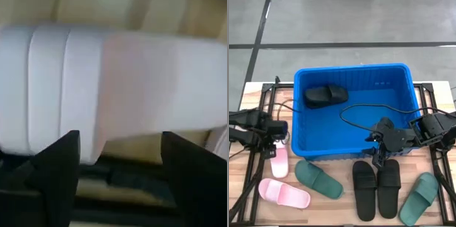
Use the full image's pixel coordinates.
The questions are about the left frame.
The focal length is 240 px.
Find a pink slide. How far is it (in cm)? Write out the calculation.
Position in the image: (91, 85)
Opposite edges: (82, 163), (97, 29)
Apparent size = √((97 - 82)² + (163 - 29)²) = 135 px
Actual size ≈ 9.1 cm
Distance = focal length × actual size / apparent size = 240 × 9.1 / 135 = 16.2 cm
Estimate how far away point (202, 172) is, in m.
0.072
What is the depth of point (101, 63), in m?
0.146
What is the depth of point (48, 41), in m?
0.145
